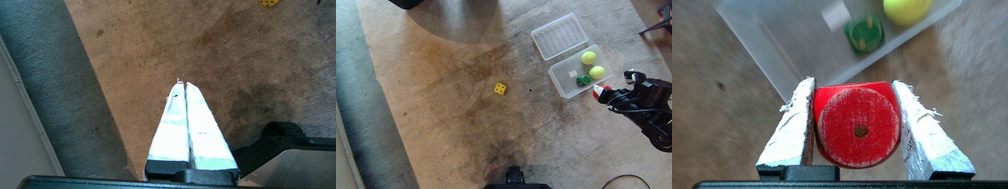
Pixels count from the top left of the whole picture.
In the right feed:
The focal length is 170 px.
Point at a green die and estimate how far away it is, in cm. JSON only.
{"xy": [865, 34], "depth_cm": 25.3}
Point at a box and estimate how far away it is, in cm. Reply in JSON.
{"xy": [776, 52], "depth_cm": 31.0}
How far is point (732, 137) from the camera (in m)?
0.34
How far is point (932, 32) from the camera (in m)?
0.30
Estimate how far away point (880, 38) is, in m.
0.26
